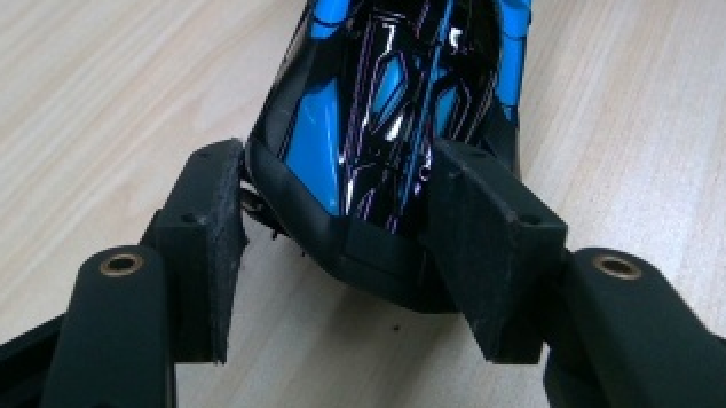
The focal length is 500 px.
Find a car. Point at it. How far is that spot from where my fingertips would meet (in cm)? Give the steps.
Where the fingertips would meet: at (335, 179), depth ≈ 11.4 cm
Car: at (399, 76), depth ≈ 10.2 cm
Forward = object depth - fingertip depth = 10.2 - 11.4 = -1.2 cm
Right of the fingertips ≈ 1.2 cm
Down from the fingertips ≈ -2.2 cm
Distance = √(forward² + right² + down²) = √((-1.2)² + 1.2² + (-2.2)²) = 2.8 cm
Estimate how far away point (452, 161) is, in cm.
8.6
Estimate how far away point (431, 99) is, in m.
0.10
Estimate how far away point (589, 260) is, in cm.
6.6
